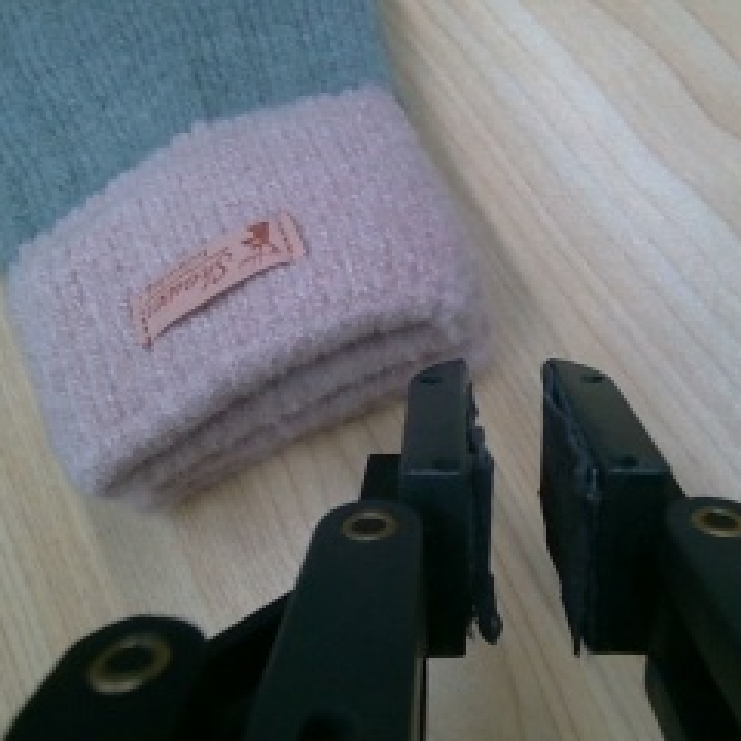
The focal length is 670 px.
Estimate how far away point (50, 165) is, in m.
0.14
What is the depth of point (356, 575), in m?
0.06
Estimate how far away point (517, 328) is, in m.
0.14
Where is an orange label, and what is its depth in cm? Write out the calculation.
Pixel: (217, 276)
Opposite edges: (134, 323), (296, 226)
Size in the image = √((296 - 134)² + (323 - 226)²) = 189 px
Actual size ≈ 3.1 cm
Depth = focal length × actual size / size in the image = 670 × 3.1 / 189 = 11.0 cm
